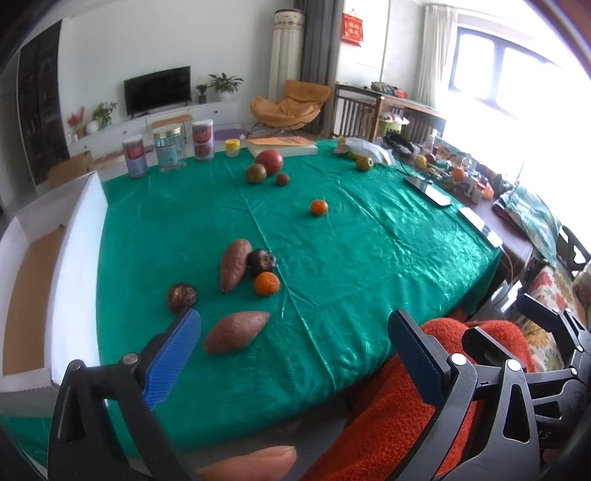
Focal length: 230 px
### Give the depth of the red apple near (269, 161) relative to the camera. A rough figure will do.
Approx. 51 centimetres.

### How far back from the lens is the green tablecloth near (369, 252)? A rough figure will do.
Approx. 37 centimetres.

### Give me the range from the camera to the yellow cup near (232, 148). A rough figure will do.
Approx. 61 centimetres.

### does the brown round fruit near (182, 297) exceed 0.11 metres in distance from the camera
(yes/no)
Yes.

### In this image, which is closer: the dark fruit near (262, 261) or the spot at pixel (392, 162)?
The dark fruit near (262, 261).

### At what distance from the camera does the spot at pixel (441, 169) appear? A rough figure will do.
Approx. 79 centimetres.

